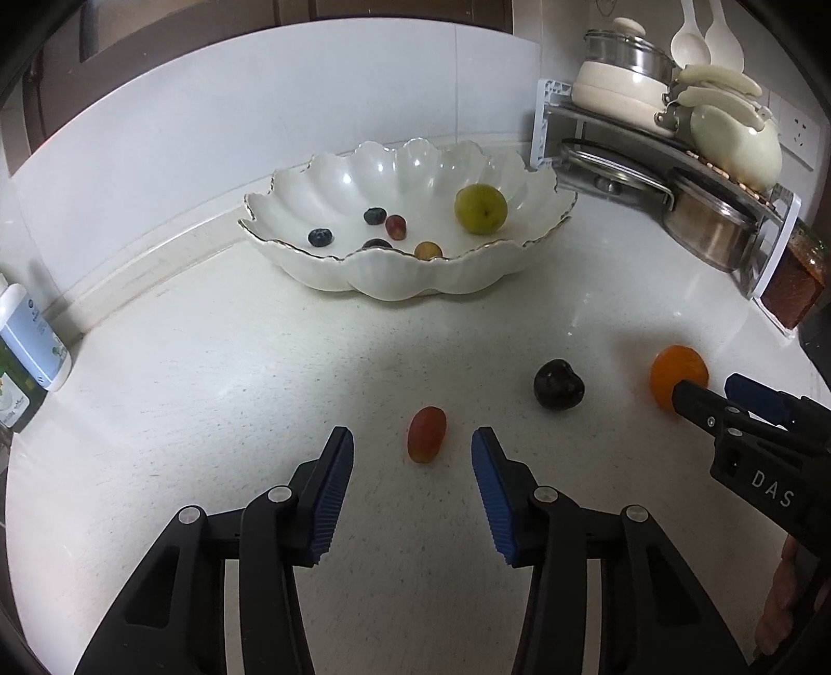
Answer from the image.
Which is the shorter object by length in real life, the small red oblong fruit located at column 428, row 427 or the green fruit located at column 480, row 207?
the small red oblong fruit
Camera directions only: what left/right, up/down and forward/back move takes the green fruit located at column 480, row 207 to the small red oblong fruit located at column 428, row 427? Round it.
2 in left, 6 in down, 4 in back
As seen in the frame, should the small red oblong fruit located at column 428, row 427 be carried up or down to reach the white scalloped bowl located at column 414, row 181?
up
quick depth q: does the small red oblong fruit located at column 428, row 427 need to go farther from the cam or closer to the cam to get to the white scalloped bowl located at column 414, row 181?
farther
